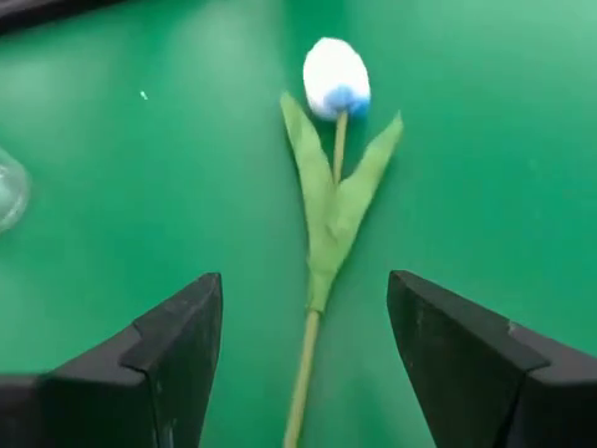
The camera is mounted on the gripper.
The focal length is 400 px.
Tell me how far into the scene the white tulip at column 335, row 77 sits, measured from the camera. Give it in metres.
0.221 m

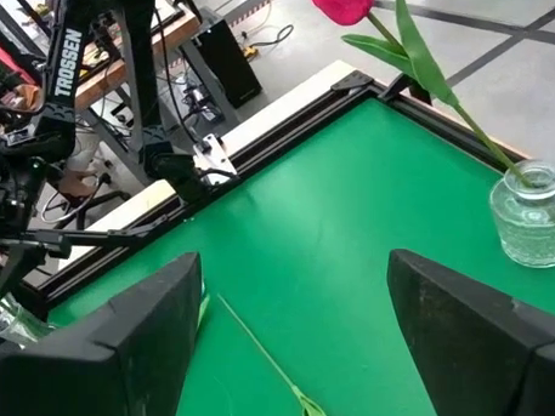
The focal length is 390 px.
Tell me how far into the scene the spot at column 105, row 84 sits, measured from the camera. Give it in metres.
1.884 m

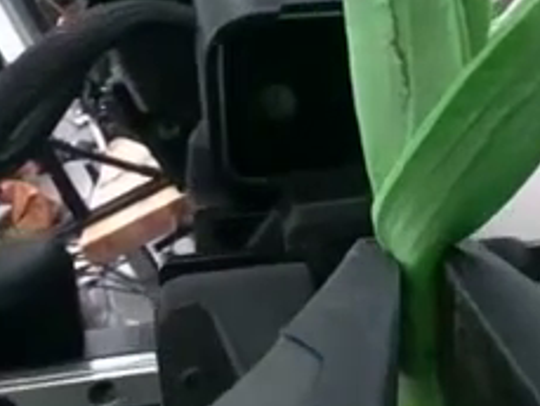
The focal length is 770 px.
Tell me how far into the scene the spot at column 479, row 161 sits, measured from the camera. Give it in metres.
0.102 m

